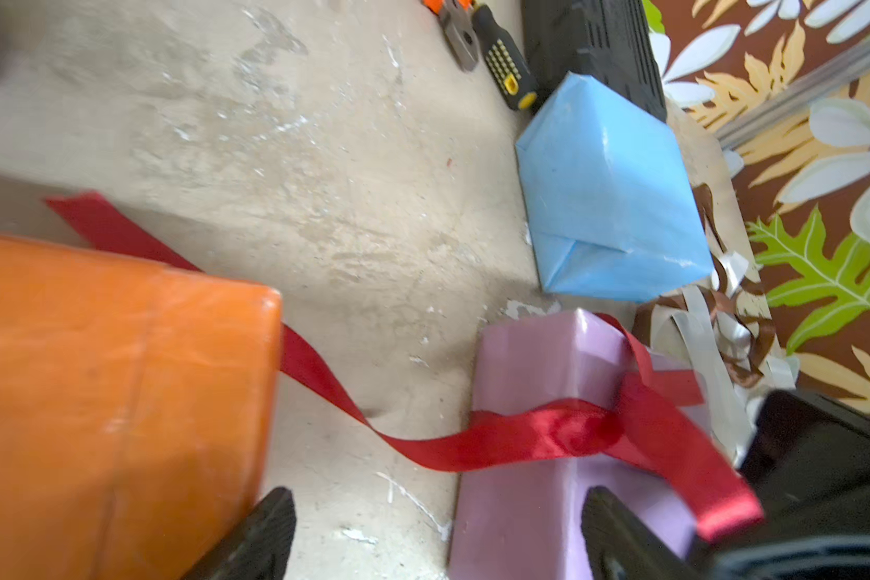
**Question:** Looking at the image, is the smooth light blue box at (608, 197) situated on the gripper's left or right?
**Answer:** Right, as far as I can tell.

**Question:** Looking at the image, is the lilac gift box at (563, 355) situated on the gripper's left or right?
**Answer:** Right, as far as I can tell.

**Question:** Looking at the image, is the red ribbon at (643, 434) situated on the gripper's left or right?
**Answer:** Right, as far as I can tell.

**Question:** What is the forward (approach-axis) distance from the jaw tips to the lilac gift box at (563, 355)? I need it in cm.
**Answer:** The lilac gift box at (563, 355): 8.4cm.

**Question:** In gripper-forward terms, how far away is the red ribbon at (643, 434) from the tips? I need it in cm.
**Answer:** 4.4cm forward.

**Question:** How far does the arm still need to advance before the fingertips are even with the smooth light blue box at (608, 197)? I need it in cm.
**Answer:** Estimated 18.1cm.

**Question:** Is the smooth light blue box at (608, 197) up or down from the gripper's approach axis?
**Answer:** The gripper should go up.

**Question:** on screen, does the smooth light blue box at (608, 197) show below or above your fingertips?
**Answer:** In the image, the smooth light blue box at (608, 197) is above the fingertips.

